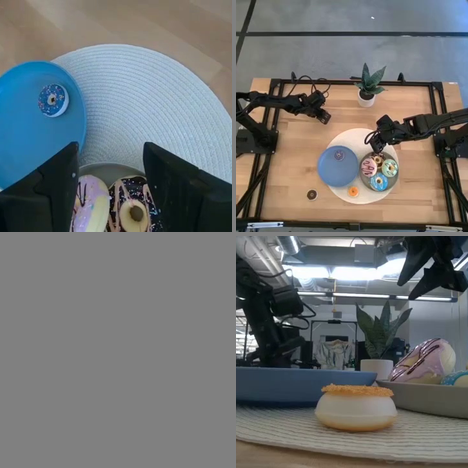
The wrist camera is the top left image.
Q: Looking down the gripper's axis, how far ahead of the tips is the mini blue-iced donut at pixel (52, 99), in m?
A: Approx. 0.20 m
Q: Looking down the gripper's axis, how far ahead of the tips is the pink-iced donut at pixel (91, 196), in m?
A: Approx. 0.09 m
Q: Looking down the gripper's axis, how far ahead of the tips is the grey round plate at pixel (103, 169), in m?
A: Approx. 0.14 m
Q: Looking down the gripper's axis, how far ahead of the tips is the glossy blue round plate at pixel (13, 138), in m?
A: Approx. 0.21 m
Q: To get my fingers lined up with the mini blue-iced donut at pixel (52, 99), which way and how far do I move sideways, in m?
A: Left by 0.08 m
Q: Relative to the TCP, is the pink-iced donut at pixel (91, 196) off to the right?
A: No
